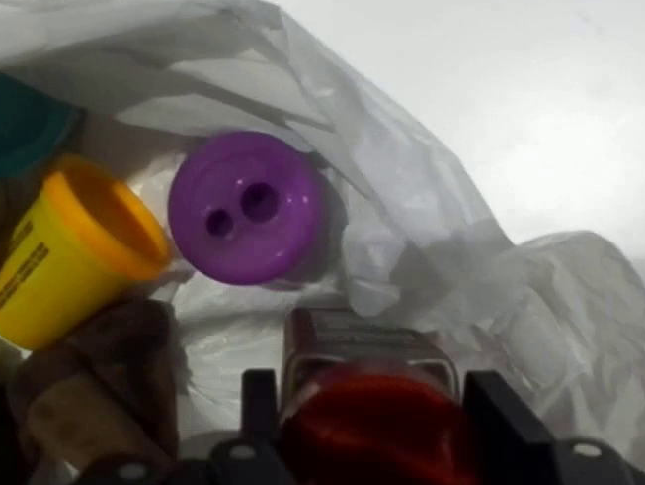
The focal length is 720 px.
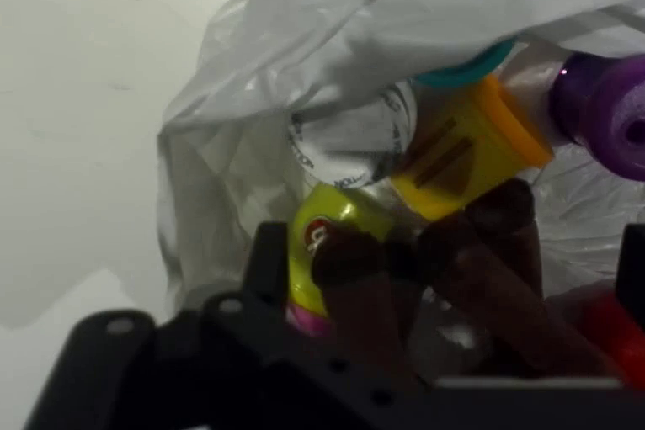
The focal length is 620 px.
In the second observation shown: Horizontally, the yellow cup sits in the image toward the right.
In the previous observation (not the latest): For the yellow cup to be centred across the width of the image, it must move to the right.
